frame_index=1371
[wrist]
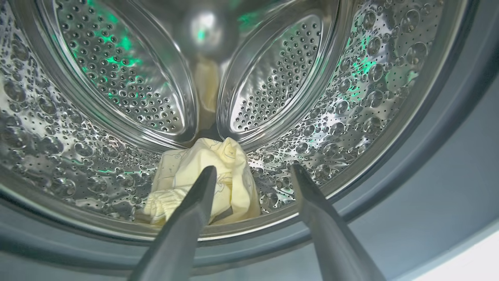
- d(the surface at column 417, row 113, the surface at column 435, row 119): 1.2 cm
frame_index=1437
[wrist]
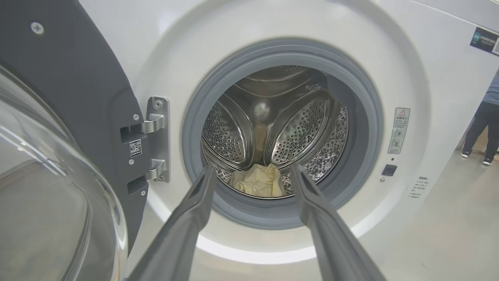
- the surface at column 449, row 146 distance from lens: 26.3 cm
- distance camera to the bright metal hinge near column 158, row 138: 24.9 cm
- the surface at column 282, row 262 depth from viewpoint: 34.2 cm
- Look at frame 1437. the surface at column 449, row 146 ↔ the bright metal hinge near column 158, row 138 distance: 40.8 cm
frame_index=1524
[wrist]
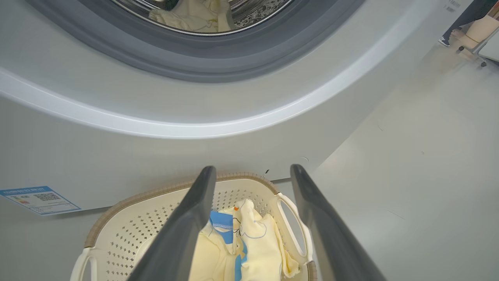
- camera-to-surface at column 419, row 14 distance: 17.8 cm
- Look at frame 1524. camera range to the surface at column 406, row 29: 18.8 cm
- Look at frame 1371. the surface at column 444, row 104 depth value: 11.9 cm
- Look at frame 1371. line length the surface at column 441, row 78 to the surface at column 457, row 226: 9.3 cm
